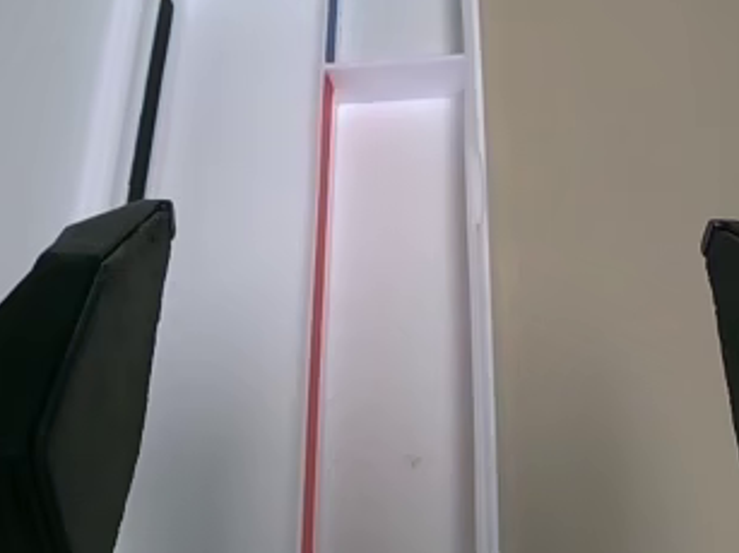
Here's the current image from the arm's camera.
Prompt: Estimate depth: pixel [583, 179]. Give it in mm. A rough figure will do. Answer in JSON.
Response: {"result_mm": 232}

Prompt: need distance pixel [651, 470] to pixel [655, 530]
Give it in mm. A rough figure will do. Answer in JSON.
Response: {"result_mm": 12}

Prompt: what is distance of pixel [215, 390] to the camera
Give it in mm. A rough figure will do. Answer in JSON.
Response: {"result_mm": 218}

